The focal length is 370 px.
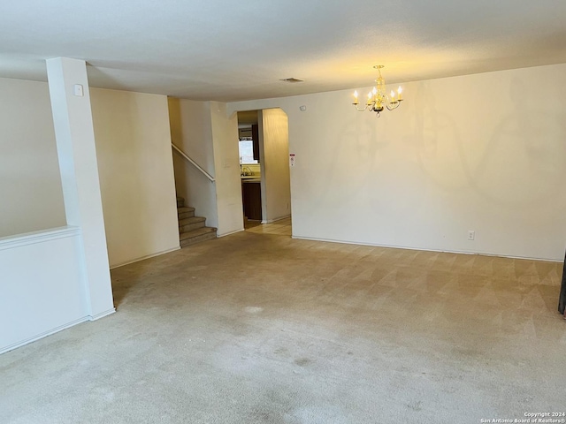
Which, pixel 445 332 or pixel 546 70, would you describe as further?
pixel 546 70

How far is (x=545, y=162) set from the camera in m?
4.42

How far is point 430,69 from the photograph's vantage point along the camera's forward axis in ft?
13.8

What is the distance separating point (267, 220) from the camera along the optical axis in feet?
25.8

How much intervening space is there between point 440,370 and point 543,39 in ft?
9.33

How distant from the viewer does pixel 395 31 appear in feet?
8.98

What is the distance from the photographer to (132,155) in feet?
17.1

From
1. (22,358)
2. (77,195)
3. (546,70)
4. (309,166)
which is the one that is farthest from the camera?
(309,166)

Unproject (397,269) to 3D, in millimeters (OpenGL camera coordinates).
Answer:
(1401, -709, -4516)

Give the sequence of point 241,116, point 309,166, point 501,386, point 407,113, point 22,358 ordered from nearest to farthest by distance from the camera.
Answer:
1. point 501,386
2. point 22,358
3. point 407,113
4. point 309,166
5. point 241,116

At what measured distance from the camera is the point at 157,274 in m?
4.71

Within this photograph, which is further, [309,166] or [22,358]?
[309,166]

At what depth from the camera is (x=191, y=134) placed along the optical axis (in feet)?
22.2

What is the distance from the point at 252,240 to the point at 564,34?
4.80 meters

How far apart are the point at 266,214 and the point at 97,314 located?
4.62 m

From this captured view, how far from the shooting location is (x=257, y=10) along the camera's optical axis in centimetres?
223

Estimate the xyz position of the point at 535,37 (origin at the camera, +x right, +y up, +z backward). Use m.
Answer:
(2.09, 1.45, -3.05)

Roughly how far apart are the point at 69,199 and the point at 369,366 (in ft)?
9.65

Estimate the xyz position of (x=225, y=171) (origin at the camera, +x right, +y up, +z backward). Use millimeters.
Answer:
(-1065, 740, -6789)

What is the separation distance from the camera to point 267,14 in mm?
2312

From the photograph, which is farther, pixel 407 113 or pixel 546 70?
pixel 407 113

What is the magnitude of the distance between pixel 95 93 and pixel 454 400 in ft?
16.5

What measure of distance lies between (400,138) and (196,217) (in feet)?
12.6
